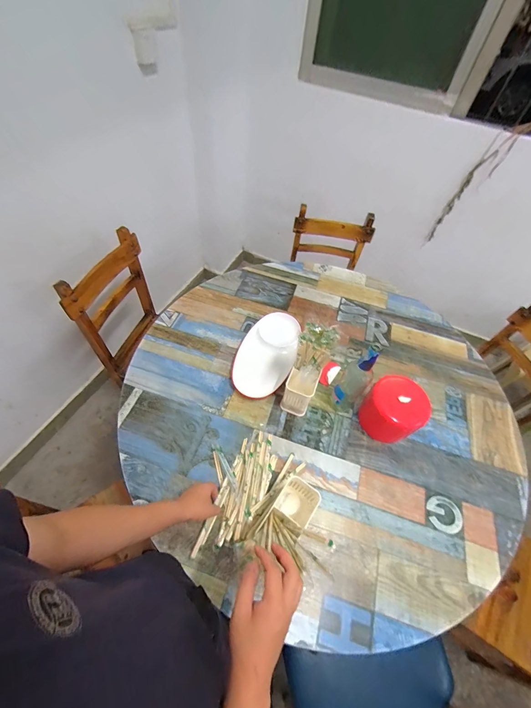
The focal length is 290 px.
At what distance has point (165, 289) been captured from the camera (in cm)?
228.4

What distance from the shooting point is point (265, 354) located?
94.5 centimetres

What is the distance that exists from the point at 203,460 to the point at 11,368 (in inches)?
34.66

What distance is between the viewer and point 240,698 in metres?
0.326

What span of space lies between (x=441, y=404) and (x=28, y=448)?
1.674 m

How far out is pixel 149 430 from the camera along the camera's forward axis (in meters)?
0.786

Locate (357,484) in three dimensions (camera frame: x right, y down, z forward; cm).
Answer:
(23.4, 33.4, 75.0)

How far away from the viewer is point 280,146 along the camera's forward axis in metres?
1.707

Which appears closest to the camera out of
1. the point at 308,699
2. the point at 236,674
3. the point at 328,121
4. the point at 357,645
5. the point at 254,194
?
the point at 236,674

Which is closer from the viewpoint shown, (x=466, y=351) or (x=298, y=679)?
(x=298, y=679)

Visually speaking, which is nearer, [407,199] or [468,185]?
[468,185]

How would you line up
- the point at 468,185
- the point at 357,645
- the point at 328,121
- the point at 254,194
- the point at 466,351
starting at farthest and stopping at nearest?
the point at 254,194
the point at 328,121
the point at 468,185
the point at 466,351
the point at 357,645

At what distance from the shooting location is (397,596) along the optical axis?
0.630 metres

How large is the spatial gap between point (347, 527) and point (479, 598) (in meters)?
0.299

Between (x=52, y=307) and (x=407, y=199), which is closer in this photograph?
(x=52, y=307)

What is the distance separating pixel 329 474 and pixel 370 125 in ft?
5.715

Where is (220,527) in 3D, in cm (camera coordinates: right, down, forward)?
(-10.3, 39.4, 66.7)

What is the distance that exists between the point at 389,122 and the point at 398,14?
568 millimetres

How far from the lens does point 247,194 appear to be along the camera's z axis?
1903 mm

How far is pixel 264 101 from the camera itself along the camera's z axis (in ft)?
4.965

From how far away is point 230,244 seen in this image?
2.170 meters

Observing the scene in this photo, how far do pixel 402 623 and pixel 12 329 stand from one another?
1.383 m

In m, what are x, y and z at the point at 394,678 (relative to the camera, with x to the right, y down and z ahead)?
(0.339, 0.854, 0.776)
